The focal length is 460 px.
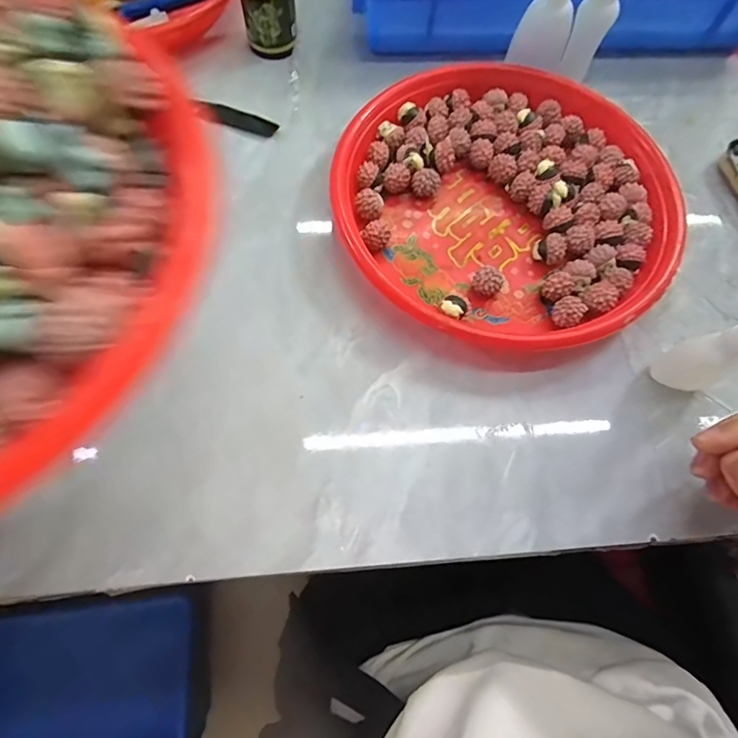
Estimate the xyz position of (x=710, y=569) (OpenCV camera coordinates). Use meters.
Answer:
(0.280, 0.165, 0.378)

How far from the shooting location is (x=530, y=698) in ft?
0.900

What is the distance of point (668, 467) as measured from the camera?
0.910 ft

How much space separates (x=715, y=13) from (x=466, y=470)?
1.374ft

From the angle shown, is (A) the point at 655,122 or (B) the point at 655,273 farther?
(A) the point at 655,122

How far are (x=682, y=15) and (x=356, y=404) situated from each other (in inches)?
17.44

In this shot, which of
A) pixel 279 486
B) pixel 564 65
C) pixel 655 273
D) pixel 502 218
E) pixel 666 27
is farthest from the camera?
pixel 666 27

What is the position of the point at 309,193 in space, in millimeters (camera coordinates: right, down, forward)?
(-45, -131, 344)

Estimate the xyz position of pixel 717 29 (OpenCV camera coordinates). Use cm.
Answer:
(28.6, -27.8, 37.7)

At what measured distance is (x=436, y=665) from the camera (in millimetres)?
324

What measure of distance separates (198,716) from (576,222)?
968 millimetres

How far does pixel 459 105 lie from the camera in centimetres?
35.2

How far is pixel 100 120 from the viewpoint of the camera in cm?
14.1

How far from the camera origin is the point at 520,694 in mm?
275

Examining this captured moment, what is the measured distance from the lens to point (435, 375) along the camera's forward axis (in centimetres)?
29.1

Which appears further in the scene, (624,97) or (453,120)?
(624,97)

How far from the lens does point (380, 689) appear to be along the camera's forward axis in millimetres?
328

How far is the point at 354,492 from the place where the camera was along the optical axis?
26.5 centimetres

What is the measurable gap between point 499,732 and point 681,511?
158mm

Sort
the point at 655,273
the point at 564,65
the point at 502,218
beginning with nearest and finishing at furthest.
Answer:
the point at 655,273 < the point at 502,218 < the point at 564,65

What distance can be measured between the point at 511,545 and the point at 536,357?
11.3 cm

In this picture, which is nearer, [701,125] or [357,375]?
[357,375]
